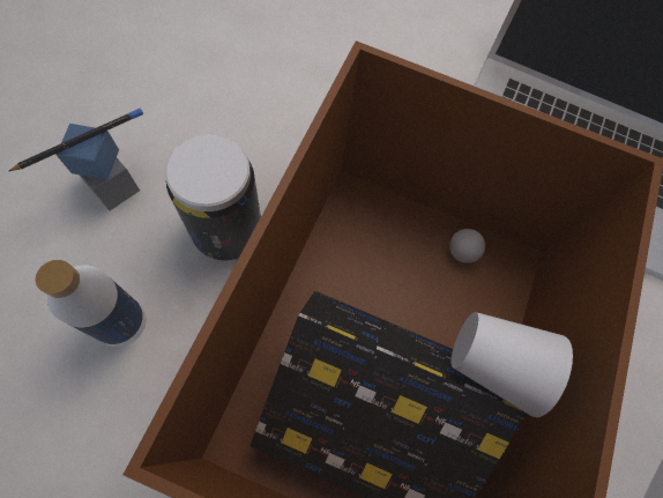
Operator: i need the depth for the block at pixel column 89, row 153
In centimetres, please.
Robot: 53.1cm.
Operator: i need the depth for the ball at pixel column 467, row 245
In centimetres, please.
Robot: 58.0cm.
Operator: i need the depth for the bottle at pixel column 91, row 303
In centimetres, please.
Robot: 44.1cm.
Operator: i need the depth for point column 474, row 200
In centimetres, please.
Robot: 58.8cm.
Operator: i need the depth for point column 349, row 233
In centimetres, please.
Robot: 61.9cm.
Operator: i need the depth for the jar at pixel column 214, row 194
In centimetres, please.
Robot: 46.9cm.
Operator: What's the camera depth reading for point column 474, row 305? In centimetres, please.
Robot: Estimated at 59.4cm.
